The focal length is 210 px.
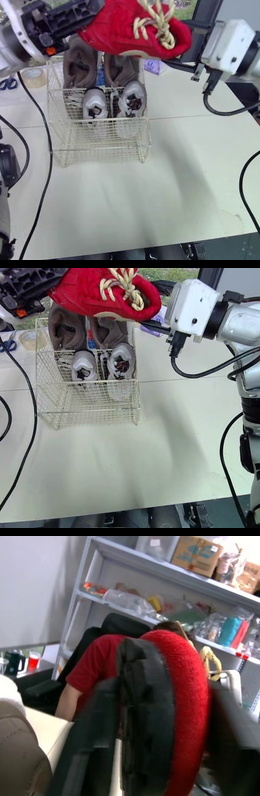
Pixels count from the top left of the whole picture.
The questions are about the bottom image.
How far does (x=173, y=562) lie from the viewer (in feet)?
4.517

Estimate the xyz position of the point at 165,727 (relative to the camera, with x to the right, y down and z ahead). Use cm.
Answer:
(1.1, 1.9, 6.4)

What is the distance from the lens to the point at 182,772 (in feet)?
0.213

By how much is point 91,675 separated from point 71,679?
8.8 cm

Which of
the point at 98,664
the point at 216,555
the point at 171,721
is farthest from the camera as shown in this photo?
the point at 216,555

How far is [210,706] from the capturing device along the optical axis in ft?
0.235

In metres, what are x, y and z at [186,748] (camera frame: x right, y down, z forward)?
(0.017, 0.025, 0.064)

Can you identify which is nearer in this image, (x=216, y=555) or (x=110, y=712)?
(x=110, y=712)

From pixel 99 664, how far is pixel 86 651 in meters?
0.085

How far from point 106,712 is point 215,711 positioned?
1.40 inches

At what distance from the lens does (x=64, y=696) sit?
902mm

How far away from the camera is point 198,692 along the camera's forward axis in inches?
2.61

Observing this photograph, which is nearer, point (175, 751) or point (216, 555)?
point (175, 751)

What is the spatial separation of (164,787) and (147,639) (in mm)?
54

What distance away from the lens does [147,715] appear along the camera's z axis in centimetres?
6.5

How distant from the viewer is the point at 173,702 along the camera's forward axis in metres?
0.066

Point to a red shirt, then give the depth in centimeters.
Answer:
(91,666), 91.5 centimeters

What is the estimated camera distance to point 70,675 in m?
0.927
